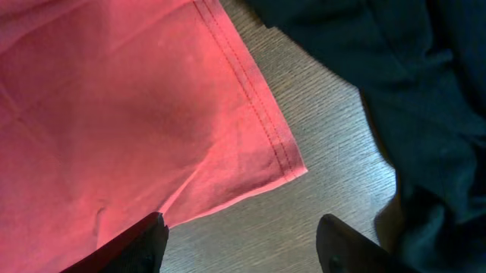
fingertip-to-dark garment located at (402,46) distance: 13.3 centimeters
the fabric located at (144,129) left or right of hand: left
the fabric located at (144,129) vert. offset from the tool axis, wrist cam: up: 0.2 centimeters
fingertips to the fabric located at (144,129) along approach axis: 9.0 centimeters
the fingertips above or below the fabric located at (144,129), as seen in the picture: below
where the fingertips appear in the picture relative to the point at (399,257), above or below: above
